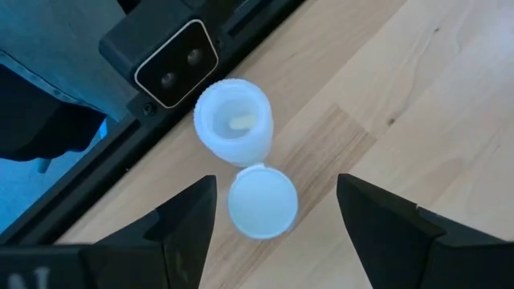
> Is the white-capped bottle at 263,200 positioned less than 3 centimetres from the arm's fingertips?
Yep
